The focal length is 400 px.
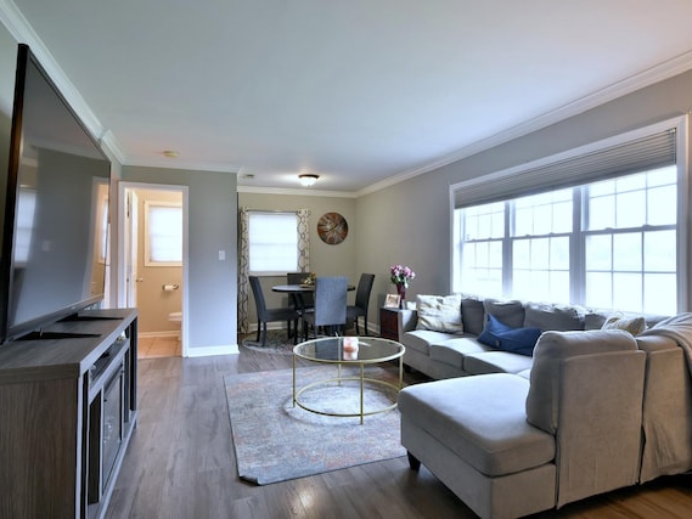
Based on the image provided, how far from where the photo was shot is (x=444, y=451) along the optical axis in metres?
1.93

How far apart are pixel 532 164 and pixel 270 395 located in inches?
122

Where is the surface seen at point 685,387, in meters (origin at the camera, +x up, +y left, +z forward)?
(-0.65, -1.72, 1.98)

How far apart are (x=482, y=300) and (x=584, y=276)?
961mm

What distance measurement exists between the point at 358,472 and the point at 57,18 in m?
2.87

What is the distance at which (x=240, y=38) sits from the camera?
7.24ft

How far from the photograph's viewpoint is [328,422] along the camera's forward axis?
2.94 metres

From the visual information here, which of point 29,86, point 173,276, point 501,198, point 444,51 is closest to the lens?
point 29,86

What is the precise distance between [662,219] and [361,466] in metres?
2.54

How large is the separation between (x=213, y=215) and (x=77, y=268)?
3.08 meters

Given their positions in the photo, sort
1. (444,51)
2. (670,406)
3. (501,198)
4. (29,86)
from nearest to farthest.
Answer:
(29,86) → (670,406) → (444,51) → (501,198)

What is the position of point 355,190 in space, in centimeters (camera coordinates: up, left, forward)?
(123, -18, 709)

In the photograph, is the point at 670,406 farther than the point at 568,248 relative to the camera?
No

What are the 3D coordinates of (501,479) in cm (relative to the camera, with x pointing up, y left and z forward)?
(-92, -66, 166)

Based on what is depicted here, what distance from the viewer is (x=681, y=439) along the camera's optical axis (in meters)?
2.00

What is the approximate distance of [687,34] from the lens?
2.13m

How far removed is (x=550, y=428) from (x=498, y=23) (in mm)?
1992

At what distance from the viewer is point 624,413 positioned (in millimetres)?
1862

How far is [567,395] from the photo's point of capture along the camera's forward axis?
174 cm

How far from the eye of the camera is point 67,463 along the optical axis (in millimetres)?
1374

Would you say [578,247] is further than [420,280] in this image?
No

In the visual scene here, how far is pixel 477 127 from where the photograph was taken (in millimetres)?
3625

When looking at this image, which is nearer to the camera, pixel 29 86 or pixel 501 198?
pixel 29 86
